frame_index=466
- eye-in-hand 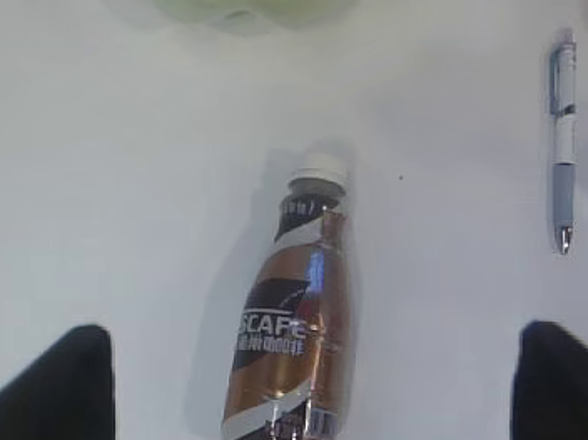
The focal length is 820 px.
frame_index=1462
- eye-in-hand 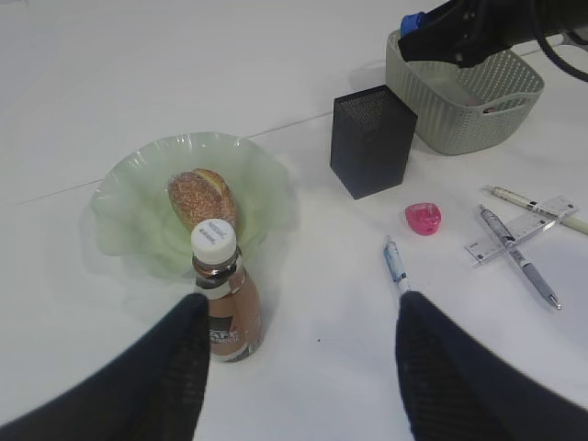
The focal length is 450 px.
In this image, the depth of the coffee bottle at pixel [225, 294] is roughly 35.6 cm.
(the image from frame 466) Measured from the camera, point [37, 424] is 9.2 cm away.
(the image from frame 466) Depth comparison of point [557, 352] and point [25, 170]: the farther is point [25, 170].
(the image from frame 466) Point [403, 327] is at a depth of 47.8 cm.
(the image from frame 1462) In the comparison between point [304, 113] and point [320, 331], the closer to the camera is point [320, 331].
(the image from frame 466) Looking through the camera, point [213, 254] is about 47.7 cm away.
